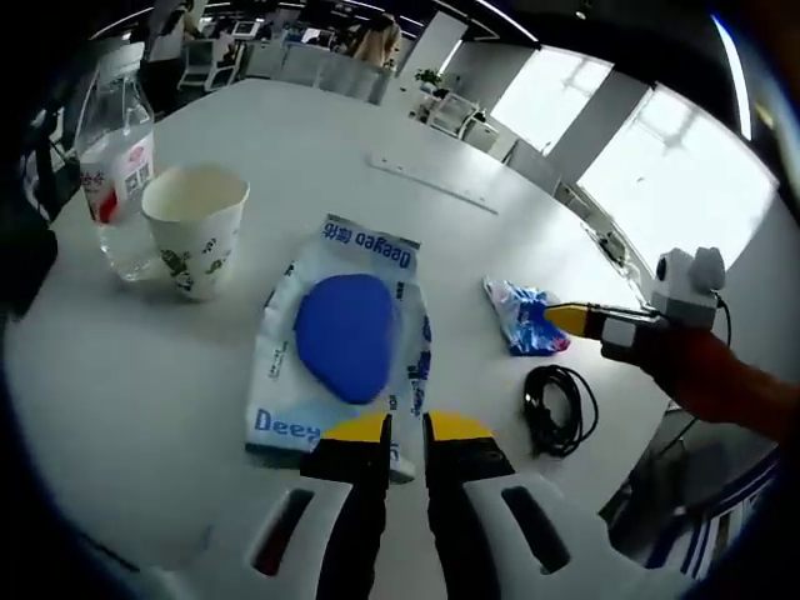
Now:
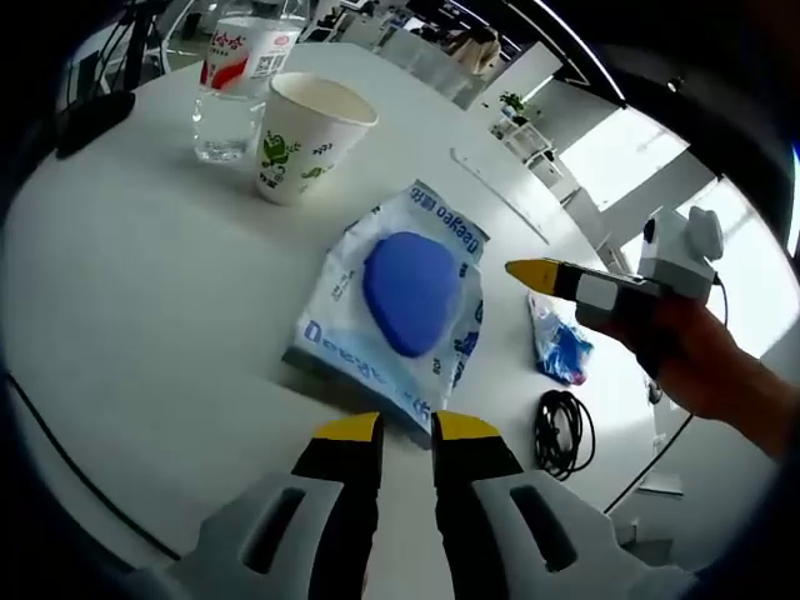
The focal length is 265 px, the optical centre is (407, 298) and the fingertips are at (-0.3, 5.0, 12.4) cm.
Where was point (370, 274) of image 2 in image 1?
[301, 339]
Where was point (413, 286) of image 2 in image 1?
[347, 334]
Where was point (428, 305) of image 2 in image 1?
[367, 346]
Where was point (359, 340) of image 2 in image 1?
[308, 409]
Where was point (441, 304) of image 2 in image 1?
[382, 338]
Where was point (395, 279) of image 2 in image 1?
[327, 334]
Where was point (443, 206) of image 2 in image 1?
[360, 233]
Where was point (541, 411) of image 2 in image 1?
[526, 396]
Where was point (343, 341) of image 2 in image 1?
[292, 417]
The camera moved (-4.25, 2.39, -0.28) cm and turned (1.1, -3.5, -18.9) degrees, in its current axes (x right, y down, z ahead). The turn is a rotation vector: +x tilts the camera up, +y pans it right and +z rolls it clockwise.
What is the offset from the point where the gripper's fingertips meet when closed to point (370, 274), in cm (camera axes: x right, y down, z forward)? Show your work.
Match in image 1: (301, 339)
Lens distortion: too large to triangulate
Depth ≈ 17.3 cm
Right of the camera = (x − centre x) × depth / focal length = (370 − 407) × 17.3 / 265 = -2.4 cm
Down from the camera = (y − centre y) × depth / focal length = (274 − 298) × 17.3 / 265 = -1.6 cm
From the fingertips = (right, down, depth) − fingertips = (-2.4, -1.6, 17.3) − (-0.3, 5.0, 12.4) = (-2.1, -6.6, 4.9) cm
Would closing now pinch that exact spot? no
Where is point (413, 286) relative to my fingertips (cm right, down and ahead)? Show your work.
Match in image 1: (347, 334)
Lens distortion: small
With the camera's turn undone = (347, 334) rotated by (-1.1, 3.5, 18.9) degrees = (354, 320)
Disparity in x = 354 − 413 = -59 px
Pixels from centre = 354 − 407 = -53 px
Depth = (focal length × move right − pixels from centre × move ahead) / disparity = (265 × (-4.25) − (-53) × (-0.28)) / (-59) = (-1126.25 − 14.84) / (-59) = -1141.09 / (-59) = 19.3 cm
Right of the camera = (x − centre x) × depth / focal length = (413 − 407) × 19.3 / 265 = 0.4 cm
Down from the camera = (y − centre y) × depth / focal length = (286 − 298) × 19.3 / 265 = -0.9 cm
From the fingertips = (right, down, depth) − fingertips = (0.4, -0.9, 19.3) − (-0.3, 5.0, 12.4) = (0.7, -5.9, 6.9) cm
Would closing now pinch that exact spot? no
